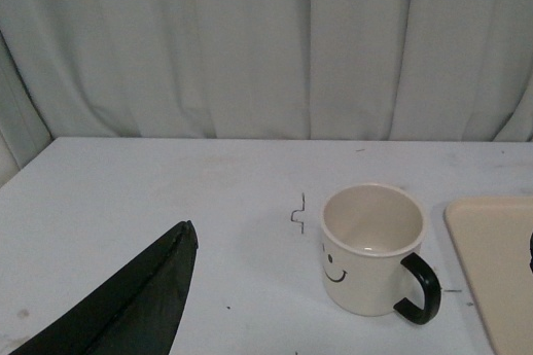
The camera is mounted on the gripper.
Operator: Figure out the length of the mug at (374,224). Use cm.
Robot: ~11.6 cm
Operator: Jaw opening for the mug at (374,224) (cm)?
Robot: ~7.8 cm
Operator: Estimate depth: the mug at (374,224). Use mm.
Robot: ~415 mm
